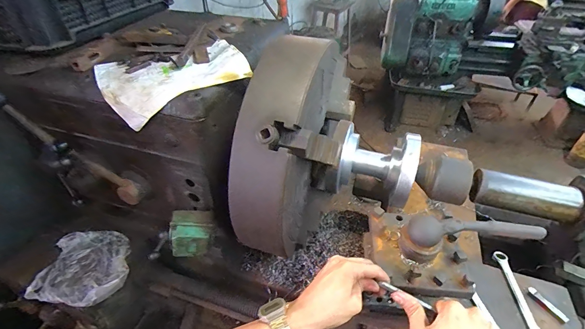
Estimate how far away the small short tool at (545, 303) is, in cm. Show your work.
Edges: (527, 287), (568, 322)
Actual size parallel to the image plane ~ 8.6 cm
Size in pixels = sqrt((568 - 527)**2 + (322 - 287)**2) = 54 px
Focal length ~ 300 px
Depth = focal length * actual size / size in pixels = 300 * 8.6 / 54 = 47.8 cm
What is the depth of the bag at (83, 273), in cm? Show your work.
Edges: (34, 277), (127, 277)
Actual size parallel to the image plane ~ 24.4 cm
Size in pixels = 127 - 34 = 93 px
Depth = focal length * actual size / size in pixels = 300 * 24.4 / 93 = 78.7 cm
